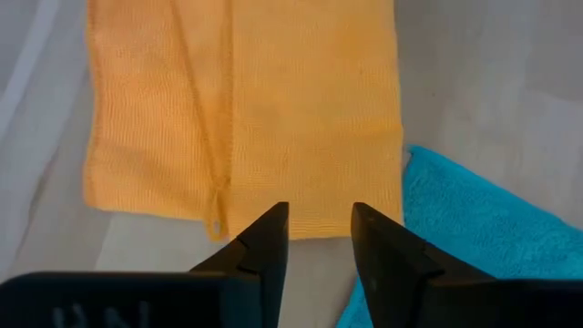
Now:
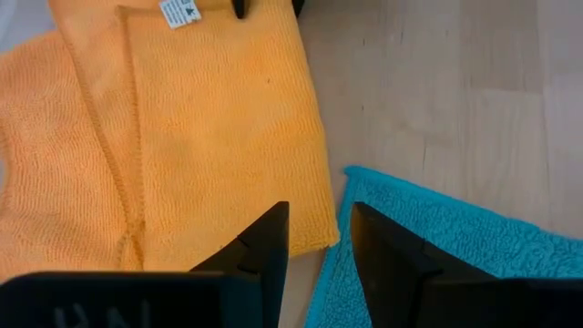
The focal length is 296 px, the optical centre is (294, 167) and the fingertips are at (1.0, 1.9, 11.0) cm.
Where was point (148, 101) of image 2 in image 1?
[243, 65]
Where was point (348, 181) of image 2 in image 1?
[411, 159]
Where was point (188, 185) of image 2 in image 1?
[273, 153]
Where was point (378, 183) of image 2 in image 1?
[438, 165]
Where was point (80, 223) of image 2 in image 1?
[166, 164]
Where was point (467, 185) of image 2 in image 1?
[511, 177]
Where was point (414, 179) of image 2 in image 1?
[469, 166]
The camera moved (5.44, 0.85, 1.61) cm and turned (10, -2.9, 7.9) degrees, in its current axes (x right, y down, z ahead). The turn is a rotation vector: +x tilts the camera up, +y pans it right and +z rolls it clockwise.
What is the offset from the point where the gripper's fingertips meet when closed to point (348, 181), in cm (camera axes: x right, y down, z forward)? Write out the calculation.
In image 1: (411, 159)
Lens distortion: small
With the camera's turn undone = (411, 159) rotated by (-10, 2.9, -7.9) degrees = (431, 194)
Parallax in x = 431 − 348 = 83 px
Pixels from centre = 431 − 294 = 137 px
Depth = (focal length × move right − pixels from centre × move ahead) / parallax = (296 × 5.44 − 137 × 1.61) / 83 = (1610.24 − 220.57) / 83 = 1389.67 / 83 = 16.7 cm
Right of the camera = (x − centre x) × depth / focal length = (348 − 294) × 16.7 / 296 = 3.0 cm
Down from the camera = (y − centre y) × depth / focal length = (181 − 167) × 16.7 / 296 = 0.8 cm
Offset = (right, down, depth) − fingertips = (3.0, 0.8, 16.7) − (1.0, 1.9, 11.0) = (2.0, -1.1, 5.7) cm
Between the fingers? no
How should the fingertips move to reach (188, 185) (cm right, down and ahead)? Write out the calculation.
In image 1: (273, 153)
Lens distortion: small
With the camera's turn undone = (273, 153) rotated by (-10, 2.9, -7.9) degrees = (290, 207)
Parallax in x = 290 − 188 = 102 px
Pixels from centre = 290 − 294 = -4 px
Depth = (focal length × move right − pixels from centre × move ahead) / parallax = (296 × 5.44 − (-4) × 1.61) / 102 = (1610.24 − (-6.44)) / 102 = 1616.68 / 102 = 15.8 cm
Right of the camera = (x − centre x) × depth / focal length = (188 − 294) × 15.8 / 296 = -5.7 cm
Down from the camera = (y − centre y) × depth / focal length = (185 − 167) × 15.8 / 296 = 1.0 cm
Offset = (right, down, depth) − fingertips = (-5.7, 1.0, 15.8) − (1.0, 1.9, 11.0) = (-6.7, -0.9, 4.8) cm
Between the fingers? no
